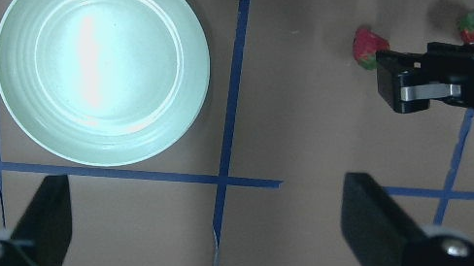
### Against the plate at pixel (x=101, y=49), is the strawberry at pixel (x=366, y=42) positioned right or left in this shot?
Right.

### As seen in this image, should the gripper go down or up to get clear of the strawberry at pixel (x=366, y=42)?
Down.

